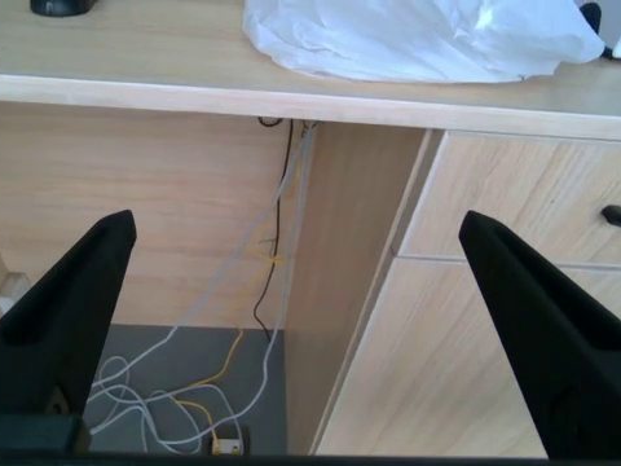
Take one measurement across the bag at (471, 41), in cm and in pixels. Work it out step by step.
Actual span: about 23.8 cm
Opposite edges: (252, 41), (602, 41)
Apparent span = 602 - 252 = 350 px
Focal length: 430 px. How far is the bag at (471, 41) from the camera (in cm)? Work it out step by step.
Distance = focal length * actual span / apparent span = 430 * 23.8 / 350 = 29.2 cm
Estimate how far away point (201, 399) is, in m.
1.142
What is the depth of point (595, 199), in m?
0.351
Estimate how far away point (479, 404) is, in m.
0.602
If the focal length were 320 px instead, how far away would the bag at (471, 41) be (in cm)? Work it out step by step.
Distance = focal length * actual span / apparent span = 320 * 23.8 / 350 = 21.8 cm
